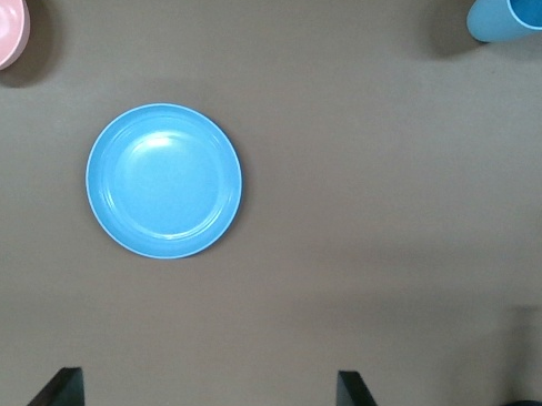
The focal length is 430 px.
The real-world distance between the blue plate at [163, 182] and the point at [443, 394] is approximately 20 inches.
Taking depth into account, the point at [293, 333] and the point at [320, 101] are 13 inches apart.
Measured from the camera, the point at [59, 24] is 21 inches away.
The distance between the camera and the blue plate at [163, 182] comes out to 22 inches.
